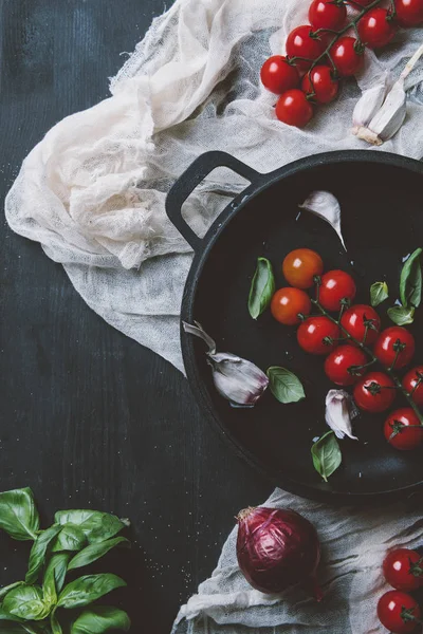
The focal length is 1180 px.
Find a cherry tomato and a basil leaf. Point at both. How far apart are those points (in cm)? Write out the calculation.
Cherry tomato: at (304, 45), depth ~ 77.3 cm
Basil leaf: at (91, 523), depth ~ 76.3 cm
Offset across the image ~ 34.0 cm
Depth offset = 77.3 - 76.3 = 1.0 cm
Total distance = sqrt(offset across the image**2 + depth offset**2) = sqrt(34.0**2 + 1.0**2) = 34.0 cm
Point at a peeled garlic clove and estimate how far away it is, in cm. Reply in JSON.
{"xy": [325, 209], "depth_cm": 76.9}
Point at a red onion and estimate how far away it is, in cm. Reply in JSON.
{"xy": [277, 549], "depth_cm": 74.0}
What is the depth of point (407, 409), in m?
0.758
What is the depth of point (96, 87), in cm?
80.9
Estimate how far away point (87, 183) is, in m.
0.777
